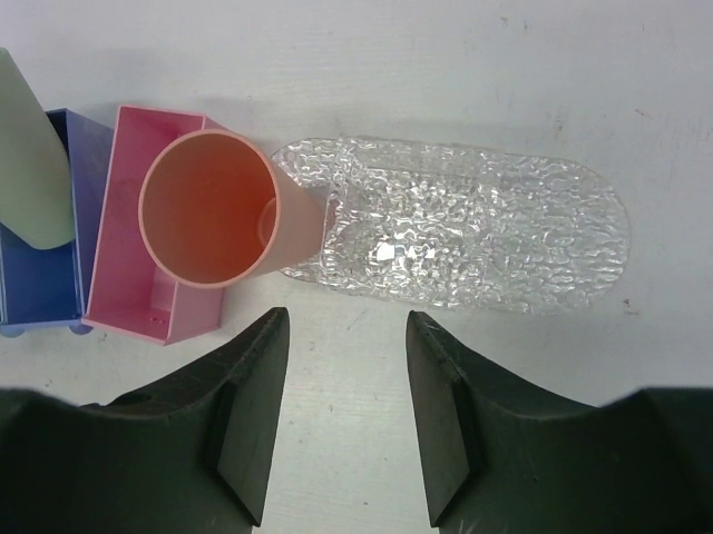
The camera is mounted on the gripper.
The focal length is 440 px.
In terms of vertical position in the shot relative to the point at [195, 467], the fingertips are further up.
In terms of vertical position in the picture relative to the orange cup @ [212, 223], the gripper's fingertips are further down.
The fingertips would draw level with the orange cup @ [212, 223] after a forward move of 138 mm.
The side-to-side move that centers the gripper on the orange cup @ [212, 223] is 96 mm to the left.
